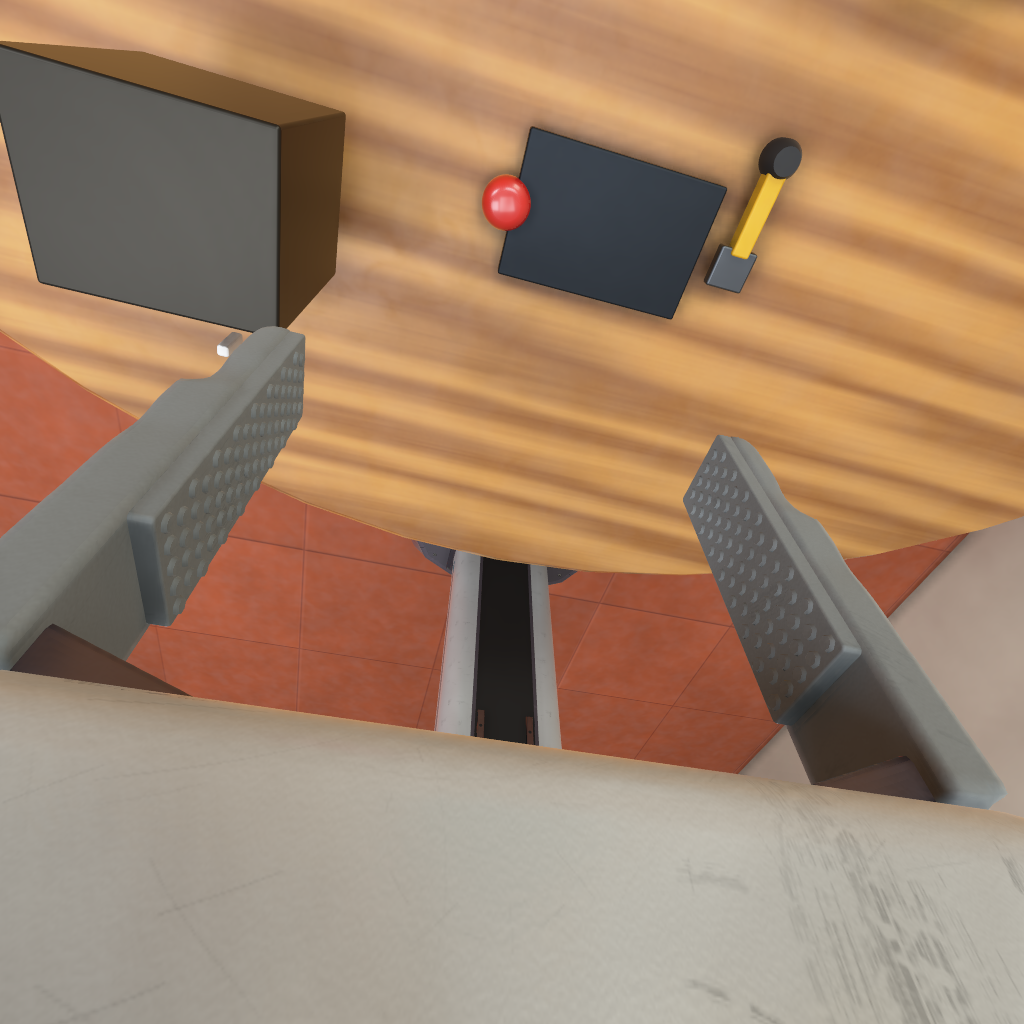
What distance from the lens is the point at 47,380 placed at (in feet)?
4.321

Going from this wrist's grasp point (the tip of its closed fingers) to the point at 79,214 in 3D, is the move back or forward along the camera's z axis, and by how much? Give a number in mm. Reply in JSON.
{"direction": "forward", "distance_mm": 127}

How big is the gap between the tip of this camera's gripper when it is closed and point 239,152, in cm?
21.8

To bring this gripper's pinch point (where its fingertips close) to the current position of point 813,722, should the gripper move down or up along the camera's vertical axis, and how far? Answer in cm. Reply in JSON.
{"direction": "down", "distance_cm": 5.9}

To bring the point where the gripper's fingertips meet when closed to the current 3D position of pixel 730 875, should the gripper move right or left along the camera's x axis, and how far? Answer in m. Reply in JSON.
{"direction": "right", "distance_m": 0.017}

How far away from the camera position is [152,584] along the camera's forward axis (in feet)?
0.267

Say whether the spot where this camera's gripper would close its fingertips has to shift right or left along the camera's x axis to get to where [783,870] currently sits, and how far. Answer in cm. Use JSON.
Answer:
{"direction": "right", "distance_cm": 2.2}

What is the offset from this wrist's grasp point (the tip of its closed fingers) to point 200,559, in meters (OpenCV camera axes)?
(-0.052, 0.030, -0.051)

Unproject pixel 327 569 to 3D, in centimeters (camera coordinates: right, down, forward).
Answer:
(-54.7, 17.0, 168.3)

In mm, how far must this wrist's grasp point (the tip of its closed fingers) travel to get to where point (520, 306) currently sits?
365

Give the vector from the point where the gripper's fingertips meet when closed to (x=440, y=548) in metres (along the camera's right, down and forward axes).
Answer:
(-0.164, 0.106, 1.158)

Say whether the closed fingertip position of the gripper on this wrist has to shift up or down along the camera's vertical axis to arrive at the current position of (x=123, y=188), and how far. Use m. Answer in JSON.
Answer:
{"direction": "up", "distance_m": 0.129}

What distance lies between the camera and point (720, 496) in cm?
13.8

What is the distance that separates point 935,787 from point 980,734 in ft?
6.212

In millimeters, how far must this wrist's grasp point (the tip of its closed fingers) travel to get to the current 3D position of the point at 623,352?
389

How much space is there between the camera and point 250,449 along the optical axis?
0.347 feet

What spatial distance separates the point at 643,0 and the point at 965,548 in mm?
1788

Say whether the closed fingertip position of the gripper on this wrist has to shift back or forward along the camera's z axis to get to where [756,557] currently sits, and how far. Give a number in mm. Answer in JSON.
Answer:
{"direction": "back", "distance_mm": 27}

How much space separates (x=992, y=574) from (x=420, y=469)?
66.47 inches

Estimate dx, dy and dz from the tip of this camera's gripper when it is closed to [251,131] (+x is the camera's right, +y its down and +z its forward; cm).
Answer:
(-11.6, -14.7, 10.8)
